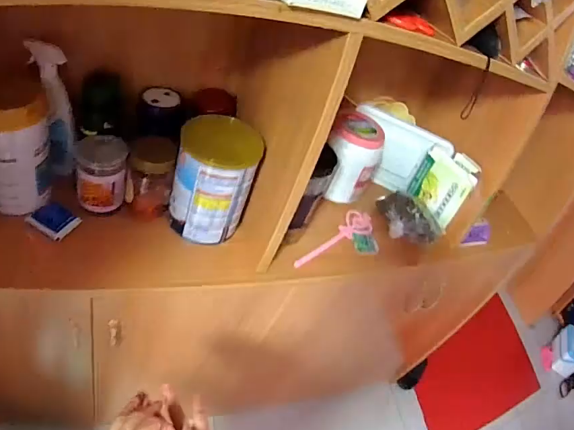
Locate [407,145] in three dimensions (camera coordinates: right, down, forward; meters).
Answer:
(0.291, -0.150, 0.937)

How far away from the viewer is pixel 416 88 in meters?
0.903

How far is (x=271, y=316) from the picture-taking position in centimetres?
82.5

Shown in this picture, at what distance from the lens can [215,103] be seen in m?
0.747

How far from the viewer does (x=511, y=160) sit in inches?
32.40

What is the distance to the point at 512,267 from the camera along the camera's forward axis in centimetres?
134.6

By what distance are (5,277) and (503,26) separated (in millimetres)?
932

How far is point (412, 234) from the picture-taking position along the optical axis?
885 mm

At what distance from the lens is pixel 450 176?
868 millimetres

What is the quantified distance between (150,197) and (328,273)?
38.4cm

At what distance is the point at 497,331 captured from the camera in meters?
2.714

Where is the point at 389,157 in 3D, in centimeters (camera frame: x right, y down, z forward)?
(24.6, -12.7, 95.4)

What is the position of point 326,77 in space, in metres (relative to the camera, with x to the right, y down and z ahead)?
(0.055, -0.165, 0.494)

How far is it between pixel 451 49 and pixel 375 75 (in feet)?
1.324

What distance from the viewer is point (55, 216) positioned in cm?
63.5
